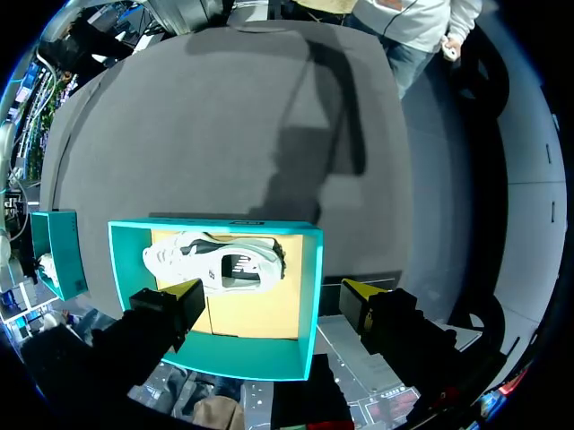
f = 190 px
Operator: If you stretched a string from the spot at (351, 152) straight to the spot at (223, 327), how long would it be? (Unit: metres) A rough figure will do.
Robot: 0.50
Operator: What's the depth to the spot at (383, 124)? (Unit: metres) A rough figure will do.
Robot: 0.38
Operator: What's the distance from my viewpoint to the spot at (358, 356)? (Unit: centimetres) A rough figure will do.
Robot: 20
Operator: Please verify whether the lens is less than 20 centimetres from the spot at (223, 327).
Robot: No.
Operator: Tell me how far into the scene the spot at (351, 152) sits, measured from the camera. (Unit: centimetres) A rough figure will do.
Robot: 38
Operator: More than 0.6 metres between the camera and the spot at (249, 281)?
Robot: No.
